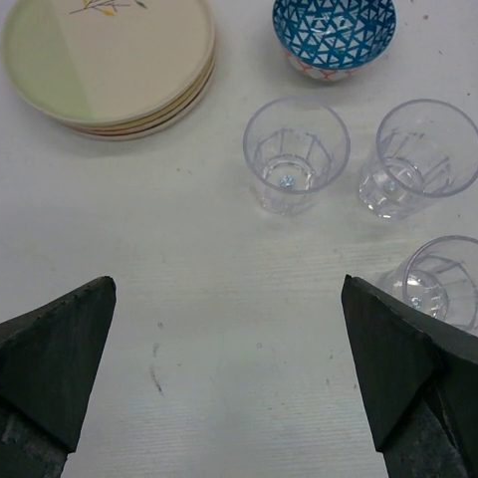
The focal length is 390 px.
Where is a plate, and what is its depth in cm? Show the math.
Pixel: (91, 62)
Endpoints: (3, 63), (206, 63)
Size in pixels = 206 - 3 = 203 px
True size ≈ 20.0 cm
Depth = focal length · true size / size in pixels = 390 · 20.0 / 203 = 38.4 cm
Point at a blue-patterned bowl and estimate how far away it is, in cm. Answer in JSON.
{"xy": [332, 37], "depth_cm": 41.4}
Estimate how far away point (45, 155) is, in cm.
40.4
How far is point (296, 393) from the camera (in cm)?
34.4
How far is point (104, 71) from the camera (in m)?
0.381
